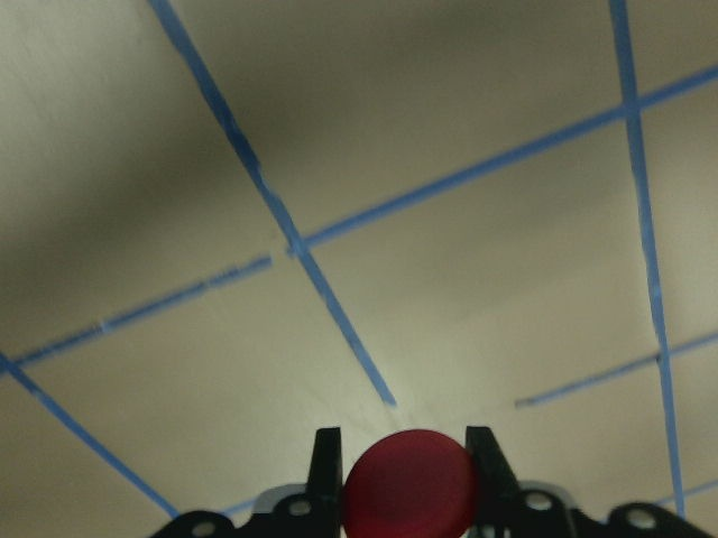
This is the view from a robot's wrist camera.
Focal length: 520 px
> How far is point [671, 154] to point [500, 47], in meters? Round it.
~0.14 metres.
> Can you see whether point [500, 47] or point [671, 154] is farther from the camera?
Point [671, 154].
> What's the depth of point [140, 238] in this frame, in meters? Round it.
~0.34 metres.
